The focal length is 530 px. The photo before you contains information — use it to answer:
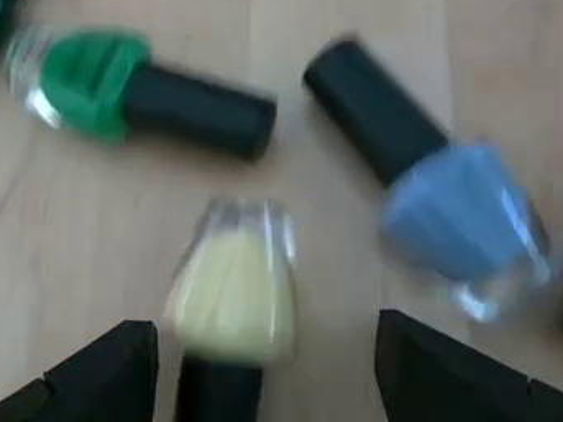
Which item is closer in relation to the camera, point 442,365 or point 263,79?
point 442,365

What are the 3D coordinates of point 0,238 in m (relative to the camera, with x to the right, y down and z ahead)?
(-0.056, 0.005, 0.099)

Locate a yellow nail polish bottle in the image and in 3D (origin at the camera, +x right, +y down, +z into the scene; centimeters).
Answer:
(228, 288), at (-0.9, 1.3, 8.8)

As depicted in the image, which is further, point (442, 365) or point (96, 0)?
point (96, 0)

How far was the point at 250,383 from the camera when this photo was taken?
0.087 meters

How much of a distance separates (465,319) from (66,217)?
81mm

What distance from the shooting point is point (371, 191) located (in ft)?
0.360

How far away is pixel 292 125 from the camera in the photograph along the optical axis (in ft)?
0.367

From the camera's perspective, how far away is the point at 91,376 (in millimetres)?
70

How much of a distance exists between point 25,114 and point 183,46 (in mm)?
36

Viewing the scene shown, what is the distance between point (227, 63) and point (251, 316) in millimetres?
55

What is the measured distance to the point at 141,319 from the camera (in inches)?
3.94

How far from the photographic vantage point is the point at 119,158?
107 mm

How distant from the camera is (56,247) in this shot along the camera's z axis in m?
0.100

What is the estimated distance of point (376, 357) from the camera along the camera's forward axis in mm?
106

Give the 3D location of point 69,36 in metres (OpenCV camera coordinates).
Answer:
(-0.041, -0.034, 0.101)

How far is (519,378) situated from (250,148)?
5.7 centimetres

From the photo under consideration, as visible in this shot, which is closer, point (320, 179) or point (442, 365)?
point (442, 365)
